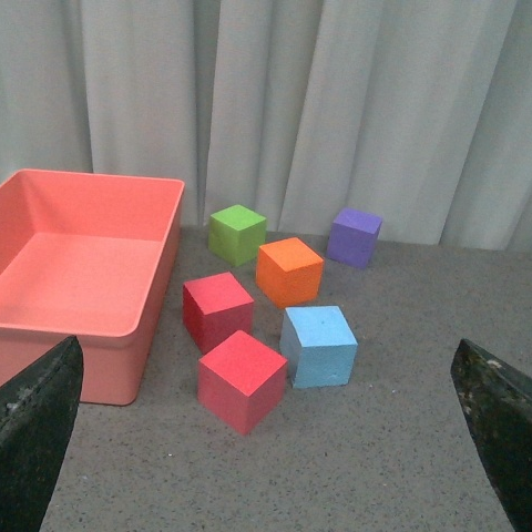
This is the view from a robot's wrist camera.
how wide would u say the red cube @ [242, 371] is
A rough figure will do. 8 centimetres
